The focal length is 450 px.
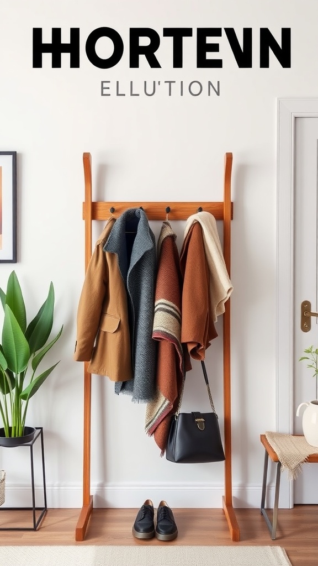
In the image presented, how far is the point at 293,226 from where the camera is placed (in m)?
2.17

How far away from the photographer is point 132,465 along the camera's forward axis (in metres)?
2.18

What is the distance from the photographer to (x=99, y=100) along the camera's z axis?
2.15 m

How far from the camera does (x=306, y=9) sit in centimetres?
214

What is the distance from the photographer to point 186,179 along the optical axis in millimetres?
2160

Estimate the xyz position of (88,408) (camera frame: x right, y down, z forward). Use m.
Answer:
(-0.33, 0.58, 2.08)

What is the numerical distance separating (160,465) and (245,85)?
73.8 inches

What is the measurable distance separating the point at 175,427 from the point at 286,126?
58.3 inches

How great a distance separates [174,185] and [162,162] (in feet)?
0.41

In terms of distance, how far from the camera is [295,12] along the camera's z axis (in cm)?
214

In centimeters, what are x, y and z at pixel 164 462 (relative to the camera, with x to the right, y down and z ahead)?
(3, 87, 218)

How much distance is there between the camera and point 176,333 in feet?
6.27

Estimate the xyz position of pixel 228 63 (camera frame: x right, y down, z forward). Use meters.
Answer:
(0.33, -1.05, 2.15)

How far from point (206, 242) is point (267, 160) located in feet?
1.79

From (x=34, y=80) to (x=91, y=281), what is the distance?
103 centimetres

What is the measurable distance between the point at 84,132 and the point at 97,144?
0.09 meters

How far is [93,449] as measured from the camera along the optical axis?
2186 mm

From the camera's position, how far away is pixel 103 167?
2160mm
